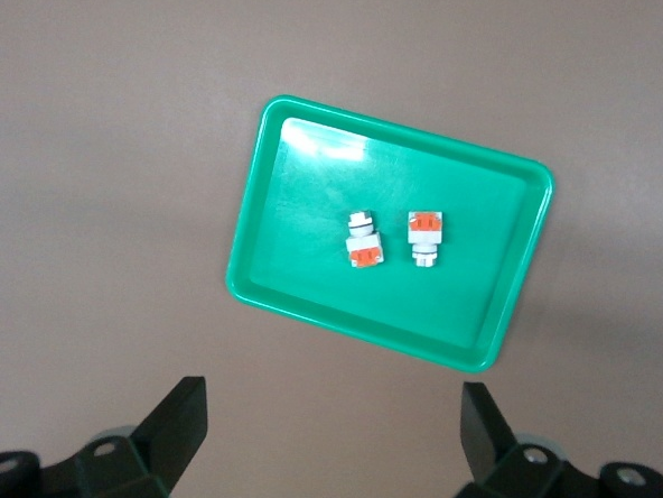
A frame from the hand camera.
**How far back from the lens is the green tray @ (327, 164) (centimeters)? Answer in JSON.**
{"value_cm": 52.0}

**How big is the sideways gap from the hand to the green tray, and which way (centimeters)? Answer in JSON. Positive means right.**
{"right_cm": -3.1}

**To aim straight at the green tray, how far up or down in the gripper's own frame should the gripper travel (centimeters)? Answer in JSON. Use signs: + is up.**
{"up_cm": 12.4}

